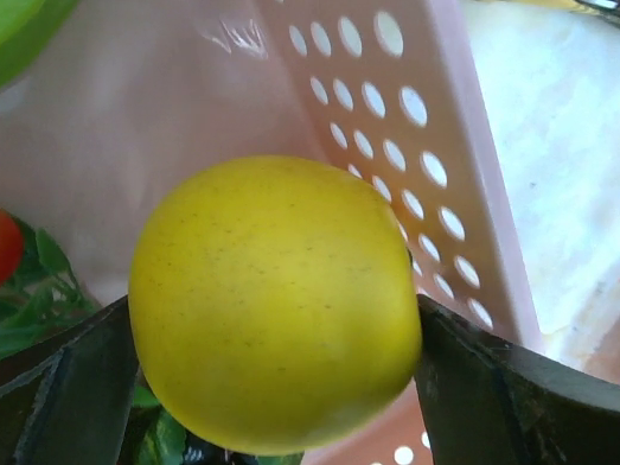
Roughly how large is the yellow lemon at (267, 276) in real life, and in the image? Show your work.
Physical size ≈ 6.9 cm
Edges: (245, 157), (299, 450)
Size in pixels = √((299 - 245)² + (450 - 157)²) = 298 px
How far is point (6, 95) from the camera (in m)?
0.130
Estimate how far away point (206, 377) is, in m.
0.098
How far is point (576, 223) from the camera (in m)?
0.212
